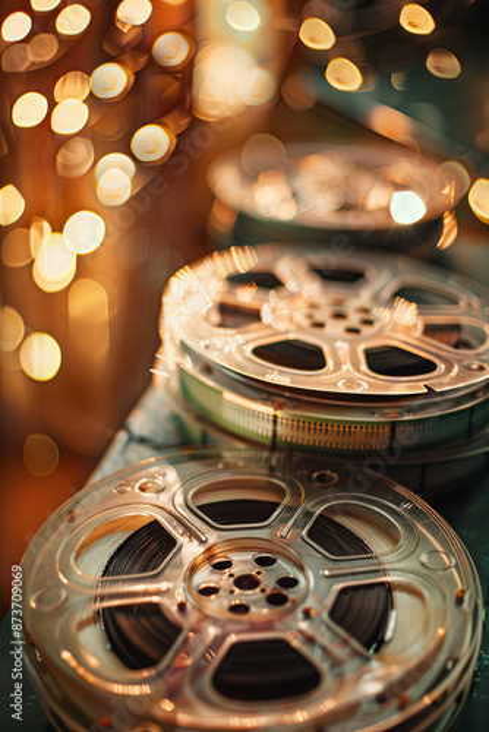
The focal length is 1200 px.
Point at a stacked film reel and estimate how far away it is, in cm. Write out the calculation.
Pixel: (334, 193)
Edges: (211, 188), (460, 196)
Apparent span = sqrt((460 - 211)^2 + (196 - 188)^2) = 249 px
Real span ≈ 18.0 cm
Distance = focal length * real span / apparent span = 1200 * 18.0 / 249 = 86.7 cm
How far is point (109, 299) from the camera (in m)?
0.937
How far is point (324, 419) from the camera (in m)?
0.611
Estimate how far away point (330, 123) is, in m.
1.017
